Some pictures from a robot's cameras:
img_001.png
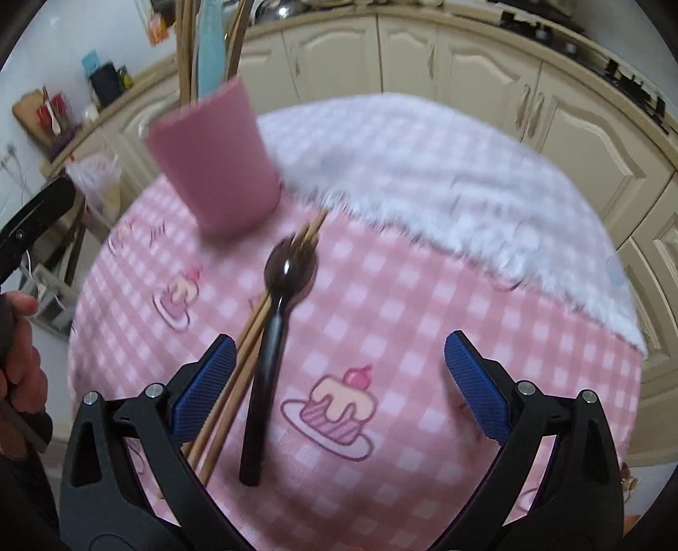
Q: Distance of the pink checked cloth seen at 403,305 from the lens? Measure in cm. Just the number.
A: 15.1
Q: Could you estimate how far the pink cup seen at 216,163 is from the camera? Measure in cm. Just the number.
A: 14.4
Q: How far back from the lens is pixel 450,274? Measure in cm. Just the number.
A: 15.7
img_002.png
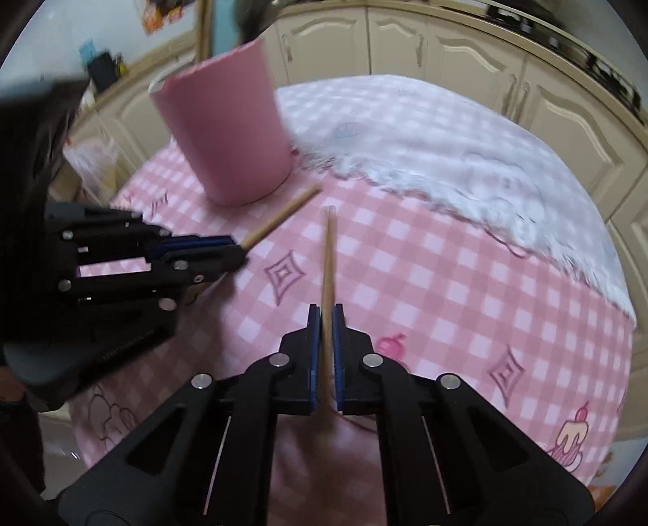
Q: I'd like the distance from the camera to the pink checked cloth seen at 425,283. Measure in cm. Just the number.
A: 13.3
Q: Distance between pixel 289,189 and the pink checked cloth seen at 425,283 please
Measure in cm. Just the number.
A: 11.8
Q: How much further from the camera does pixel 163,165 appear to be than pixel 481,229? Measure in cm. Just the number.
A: 9.5
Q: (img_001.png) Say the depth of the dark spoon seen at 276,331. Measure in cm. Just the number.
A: 14.6
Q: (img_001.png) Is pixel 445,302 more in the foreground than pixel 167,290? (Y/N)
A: Y
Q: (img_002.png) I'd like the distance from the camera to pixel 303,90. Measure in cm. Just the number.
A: 27.5
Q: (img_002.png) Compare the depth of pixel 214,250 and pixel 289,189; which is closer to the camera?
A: pixel 214,250
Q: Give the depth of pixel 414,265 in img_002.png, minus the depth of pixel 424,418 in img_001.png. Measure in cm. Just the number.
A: 2.5
